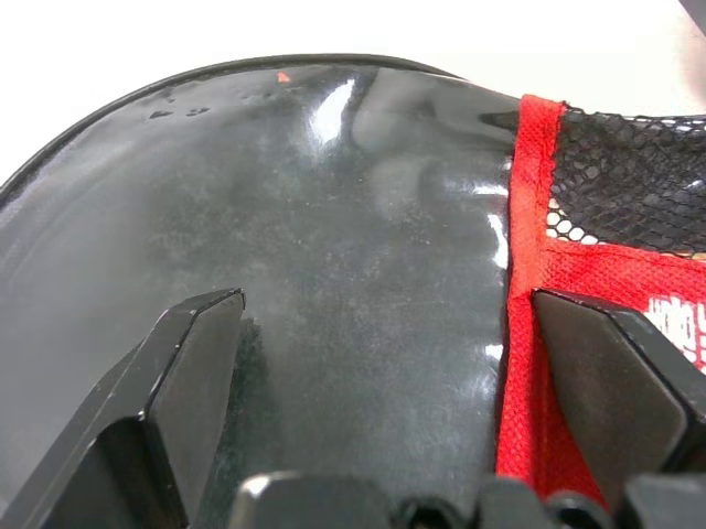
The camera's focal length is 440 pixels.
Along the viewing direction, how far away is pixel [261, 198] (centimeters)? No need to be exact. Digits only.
13
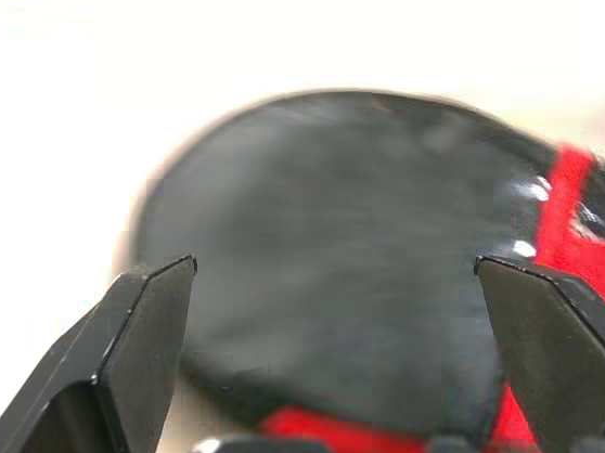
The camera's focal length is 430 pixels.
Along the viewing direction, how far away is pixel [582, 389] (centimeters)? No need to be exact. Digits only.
7
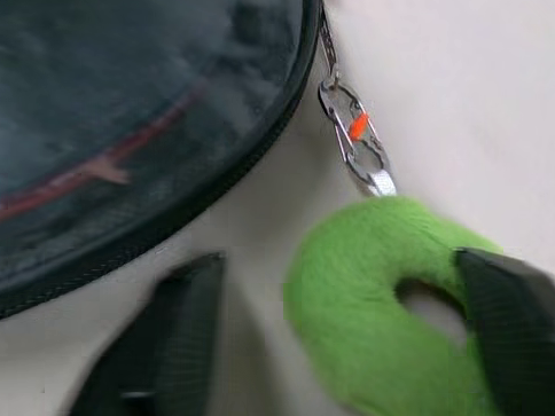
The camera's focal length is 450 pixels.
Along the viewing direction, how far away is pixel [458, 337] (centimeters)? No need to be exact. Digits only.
10
